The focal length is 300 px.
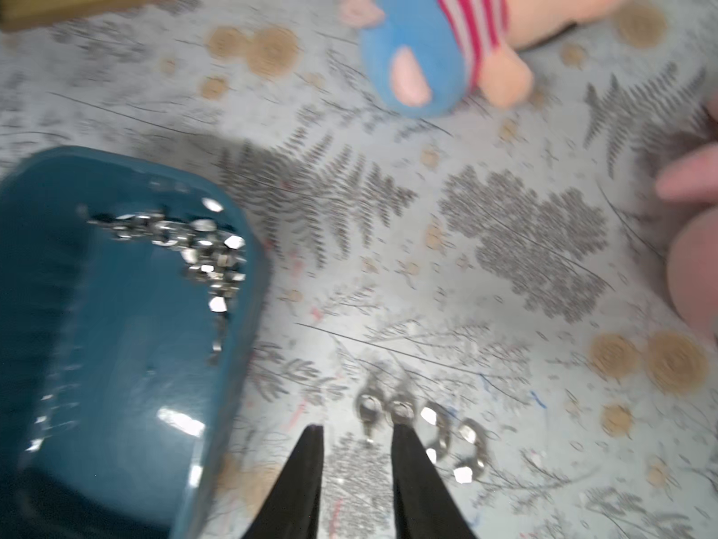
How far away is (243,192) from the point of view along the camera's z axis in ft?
0.765

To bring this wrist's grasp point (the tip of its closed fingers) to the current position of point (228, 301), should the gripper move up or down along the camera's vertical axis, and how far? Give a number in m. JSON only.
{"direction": "up", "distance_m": 0.029}

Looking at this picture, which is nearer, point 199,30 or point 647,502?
point 647,502

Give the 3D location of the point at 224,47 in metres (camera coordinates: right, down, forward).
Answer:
(-0.112, -0.172, 0.250)

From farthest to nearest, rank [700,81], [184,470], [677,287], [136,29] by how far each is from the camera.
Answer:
1. [136,29]
2. [700,81]
3. [184,470]
4. [677,287]

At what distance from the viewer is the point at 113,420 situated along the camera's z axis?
0.697 feet

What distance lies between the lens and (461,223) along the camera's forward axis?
0.732 feet

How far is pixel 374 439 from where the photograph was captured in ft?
0.678

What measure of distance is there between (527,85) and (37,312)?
0.341m

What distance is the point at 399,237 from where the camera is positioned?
22.4cm

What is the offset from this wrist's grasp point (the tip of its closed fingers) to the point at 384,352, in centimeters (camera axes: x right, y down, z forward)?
(1.8, 0.4, 11.8)

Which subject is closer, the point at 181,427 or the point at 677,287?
the point at 677,287

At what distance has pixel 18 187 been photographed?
174 millimetres

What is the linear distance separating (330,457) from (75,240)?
0.757ft

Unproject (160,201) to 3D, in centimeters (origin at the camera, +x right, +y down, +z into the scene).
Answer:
(-14.6, -4.6, 22.1)

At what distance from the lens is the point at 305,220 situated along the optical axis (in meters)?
0.228

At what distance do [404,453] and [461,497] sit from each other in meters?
0.163

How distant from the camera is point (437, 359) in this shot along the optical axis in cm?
21.2

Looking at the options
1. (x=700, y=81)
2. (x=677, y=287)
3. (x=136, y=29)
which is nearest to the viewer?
(x=677, y=287)

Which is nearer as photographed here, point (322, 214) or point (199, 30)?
point (322, 214)

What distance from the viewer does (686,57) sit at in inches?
9.10

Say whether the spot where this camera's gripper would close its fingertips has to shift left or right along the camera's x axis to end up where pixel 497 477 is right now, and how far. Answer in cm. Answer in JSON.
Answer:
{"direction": "right", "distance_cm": 9.2}

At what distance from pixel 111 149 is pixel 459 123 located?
279 mm

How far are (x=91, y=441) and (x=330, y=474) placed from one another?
0.171 meters

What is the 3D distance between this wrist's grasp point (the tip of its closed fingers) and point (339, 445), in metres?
0.129

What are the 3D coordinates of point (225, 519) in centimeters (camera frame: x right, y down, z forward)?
(-9.0, 15.8, 20.4)

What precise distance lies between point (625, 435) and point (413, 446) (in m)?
0.209
